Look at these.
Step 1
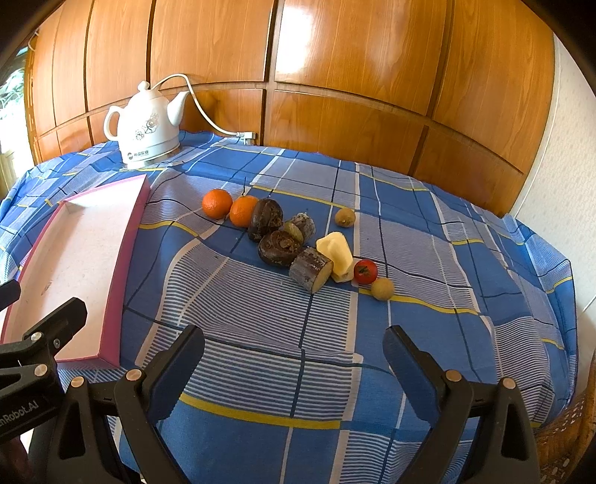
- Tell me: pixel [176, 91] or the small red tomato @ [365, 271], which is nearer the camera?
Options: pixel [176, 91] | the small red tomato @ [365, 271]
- the small red tomato @ [365, 271]
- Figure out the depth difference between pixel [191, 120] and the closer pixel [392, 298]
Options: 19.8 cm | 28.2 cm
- 28.2 cm
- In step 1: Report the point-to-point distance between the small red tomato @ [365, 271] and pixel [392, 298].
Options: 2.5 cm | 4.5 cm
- 4.5 cm
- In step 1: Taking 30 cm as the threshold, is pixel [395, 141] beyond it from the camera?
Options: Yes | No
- Yes
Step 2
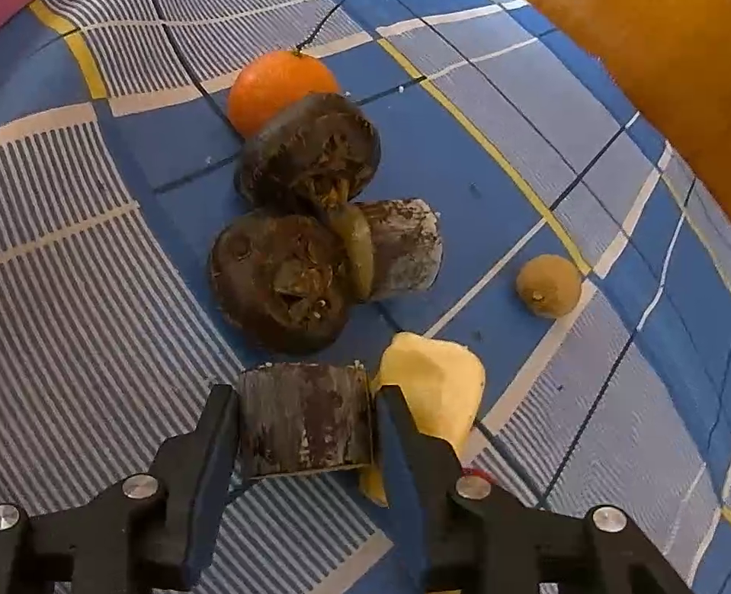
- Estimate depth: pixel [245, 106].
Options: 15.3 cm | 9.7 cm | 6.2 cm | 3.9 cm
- 15.3 cm
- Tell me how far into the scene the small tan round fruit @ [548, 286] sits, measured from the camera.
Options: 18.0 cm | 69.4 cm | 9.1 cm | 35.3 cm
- 18.0 cm
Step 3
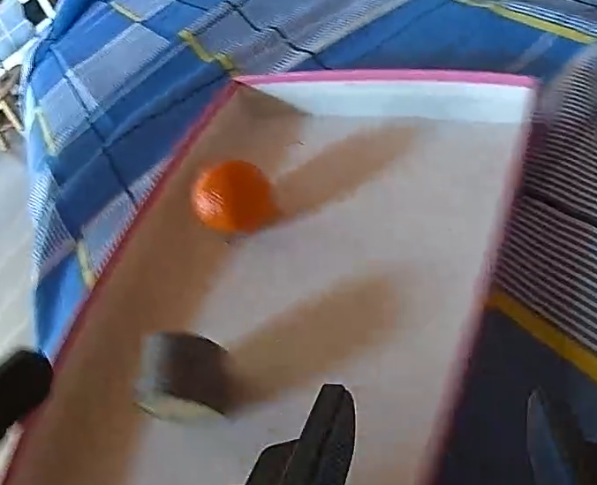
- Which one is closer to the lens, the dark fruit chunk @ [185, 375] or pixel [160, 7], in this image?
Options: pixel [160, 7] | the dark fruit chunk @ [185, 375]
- the dark fruit chunk @ [185, 375]
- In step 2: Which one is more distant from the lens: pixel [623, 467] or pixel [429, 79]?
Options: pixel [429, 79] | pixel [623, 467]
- pixel [429, 79]
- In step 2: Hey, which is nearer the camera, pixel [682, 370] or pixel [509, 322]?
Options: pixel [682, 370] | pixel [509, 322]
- pixel [509, 322]
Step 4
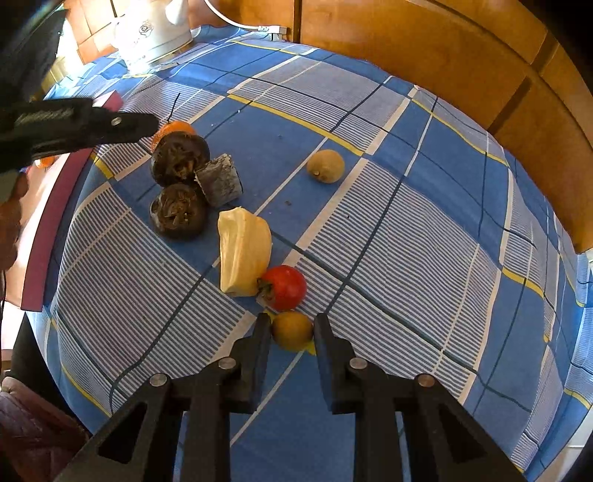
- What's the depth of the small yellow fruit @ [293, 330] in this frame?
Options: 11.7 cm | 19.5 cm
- 11.7 cm
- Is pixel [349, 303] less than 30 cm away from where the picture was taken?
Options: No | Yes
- Yes
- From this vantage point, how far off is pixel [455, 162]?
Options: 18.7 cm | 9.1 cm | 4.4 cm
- 18.7 cm
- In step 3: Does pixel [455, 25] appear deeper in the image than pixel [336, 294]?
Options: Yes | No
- Yes
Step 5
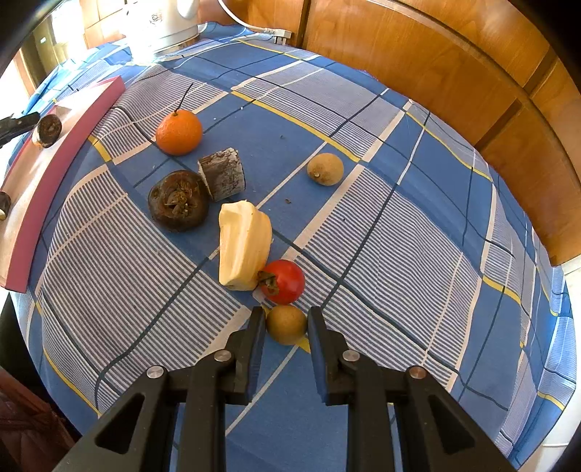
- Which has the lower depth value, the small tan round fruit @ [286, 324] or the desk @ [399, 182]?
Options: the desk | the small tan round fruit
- the small tan round fruit
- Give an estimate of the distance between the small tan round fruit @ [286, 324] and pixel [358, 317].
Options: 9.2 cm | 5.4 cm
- 5.4 cm
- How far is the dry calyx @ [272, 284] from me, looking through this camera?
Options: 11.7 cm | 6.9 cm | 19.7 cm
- 11.7 cm
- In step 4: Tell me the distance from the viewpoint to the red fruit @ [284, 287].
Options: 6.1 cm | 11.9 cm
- 11.9 cm
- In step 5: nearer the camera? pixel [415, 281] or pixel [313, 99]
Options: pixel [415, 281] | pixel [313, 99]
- pixel [415, 281]
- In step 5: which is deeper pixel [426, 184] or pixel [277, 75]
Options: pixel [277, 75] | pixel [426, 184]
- pixel [277, 75]
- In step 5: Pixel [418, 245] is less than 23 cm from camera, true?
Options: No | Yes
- Yes
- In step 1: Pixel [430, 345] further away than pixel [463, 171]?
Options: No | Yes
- No
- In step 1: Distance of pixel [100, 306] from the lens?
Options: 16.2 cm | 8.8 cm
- 16.2 cm
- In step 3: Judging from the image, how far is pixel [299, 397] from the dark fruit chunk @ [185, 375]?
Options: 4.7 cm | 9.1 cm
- 4.7 cm
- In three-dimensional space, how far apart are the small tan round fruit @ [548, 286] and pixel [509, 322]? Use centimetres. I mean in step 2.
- 2.2 cm
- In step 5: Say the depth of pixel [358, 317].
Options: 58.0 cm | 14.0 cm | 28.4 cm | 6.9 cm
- 14.0 cm
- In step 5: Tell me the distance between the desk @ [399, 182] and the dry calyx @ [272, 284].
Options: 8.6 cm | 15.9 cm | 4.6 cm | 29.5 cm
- 15.9 cm
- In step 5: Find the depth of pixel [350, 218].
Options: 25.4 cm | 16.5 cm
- 16.5 cm
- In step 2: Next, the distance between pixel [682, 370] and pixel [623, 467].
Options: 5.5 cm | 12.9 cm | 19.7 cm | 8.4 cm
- 8.4 cm
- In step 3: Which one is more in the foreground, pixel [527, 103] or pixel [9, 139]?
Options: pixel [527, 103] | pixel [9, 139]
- pixel [527, 103]
